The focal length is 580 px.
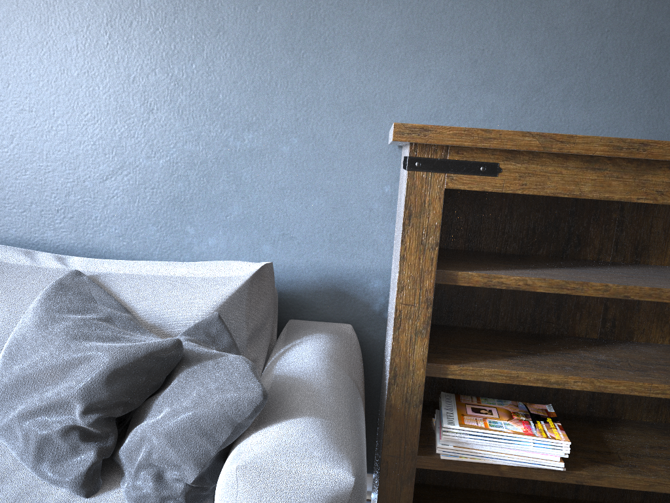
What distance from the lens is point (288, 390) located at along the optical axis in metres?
1.25

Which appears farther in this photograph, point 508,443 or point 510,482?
point 510,482

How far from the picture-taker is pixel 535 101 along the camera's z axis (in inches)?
65.0

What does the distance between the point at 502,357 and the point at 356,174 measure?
665mm

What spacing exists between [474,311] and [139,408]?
3.23ft

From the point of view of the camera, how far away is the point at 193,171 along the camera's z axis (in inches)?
69.2

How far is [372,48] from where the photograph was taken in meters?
1.66

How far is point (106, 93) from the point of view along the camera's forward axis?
5.69ft

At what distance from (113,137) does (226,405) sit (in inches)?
41.3

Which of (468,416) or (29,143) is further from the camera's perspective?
(29,143)

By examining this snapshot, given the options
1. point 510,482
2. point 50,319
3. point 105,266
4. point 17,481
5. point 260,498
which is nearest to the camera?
point 260,498

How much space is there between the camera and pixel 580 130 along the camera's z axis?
5.43 feet

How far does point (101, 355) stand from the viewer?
114 centimetres

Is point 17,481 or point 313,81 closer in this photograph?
point 17,481

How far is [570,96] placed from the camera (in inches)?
64.6

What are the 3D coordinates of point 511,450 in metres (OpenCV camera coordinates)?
(0.43, 0.47, 1.43)

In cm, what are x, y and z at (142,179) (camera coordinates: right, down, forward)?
(-59, -25, 177)

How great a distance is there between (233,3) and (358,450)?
1.28 m

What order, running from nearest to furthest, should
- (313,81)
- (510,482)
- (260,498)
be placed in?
(260,498), (313,81), (510,482)

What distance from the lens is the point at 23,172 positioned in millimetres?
1797

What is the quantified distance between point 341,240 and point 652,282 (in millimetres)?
838

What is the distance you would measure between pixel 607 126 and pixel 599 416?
33.9 inches

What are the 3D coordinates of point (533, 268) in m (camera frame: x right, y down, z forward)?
(0.50, 0.02, 1.47)
